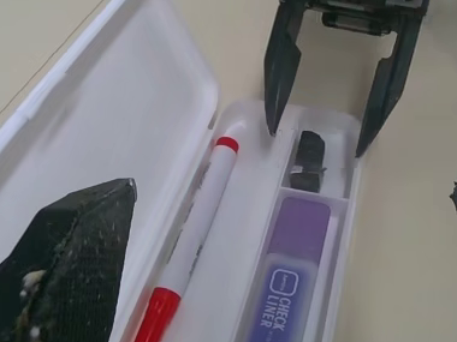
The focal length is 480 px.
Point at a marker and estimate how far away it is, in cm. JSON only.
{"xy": [176, 277], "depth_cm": 22.8}
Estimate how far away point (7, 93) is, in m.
0.361
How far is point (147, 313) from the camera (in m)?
0.214
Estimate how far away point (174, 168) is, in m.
0.265
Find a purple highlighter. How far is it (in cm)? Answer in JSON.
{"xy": [279, 304], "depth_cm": 22.0}
